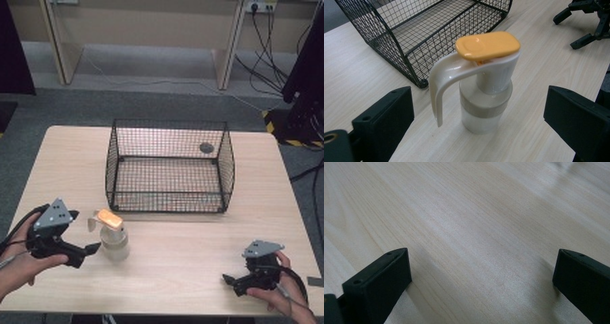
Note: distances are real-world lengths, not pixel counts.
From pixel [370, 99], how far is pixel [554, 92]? 30.2 cm
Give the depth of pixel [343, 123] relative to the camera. 24.8 cm
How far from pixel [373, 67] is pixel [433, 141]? 21.4 cm
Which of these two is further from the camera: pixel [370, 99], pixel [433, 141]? pixel [370, 99]
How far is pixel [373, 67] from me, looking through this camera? 31.7 cm
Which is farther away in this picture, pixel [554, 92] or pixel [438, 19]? pixel [438, 19]
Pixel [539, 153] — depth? 21.8 cm
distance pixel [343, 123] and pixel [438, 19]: 31.5 cm
